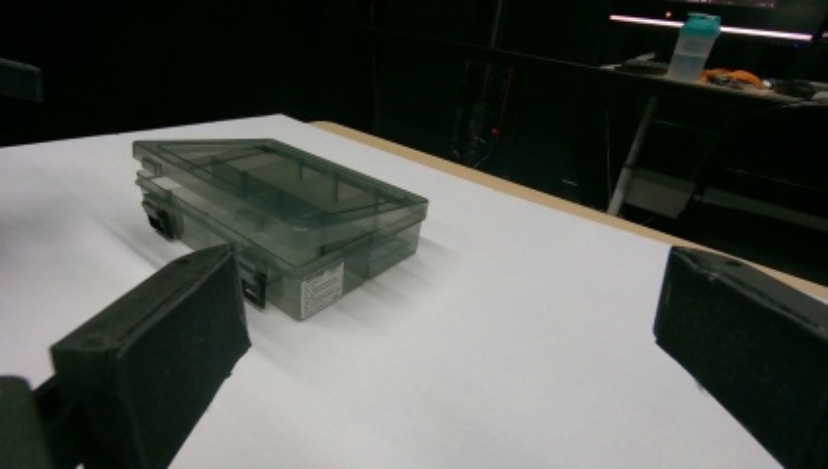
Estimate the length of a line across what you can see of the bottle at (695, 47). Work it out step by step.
True span ≈ 8.2 cm
Edge pixels: (678, 39), (708, 53)
Span in pixels = sqrt((708 - 678)^2 + (53 - 39)^2) = 33 px
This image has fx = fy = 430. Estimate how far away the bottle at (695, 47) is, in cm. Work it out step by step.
Depth = focal length * true span / span in pixels = 430 * 8.2 / 33 = 106.8 cm
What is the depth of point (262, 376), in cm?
22.2
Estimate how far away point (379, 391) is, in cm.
22.2
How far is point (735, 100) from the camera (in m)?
1.01
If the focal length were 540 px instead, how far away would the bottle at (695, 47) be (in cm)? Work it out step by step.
Depth = focal length * true span / span in pixels = 540 * 8.2 / 33 = 134.2 cm
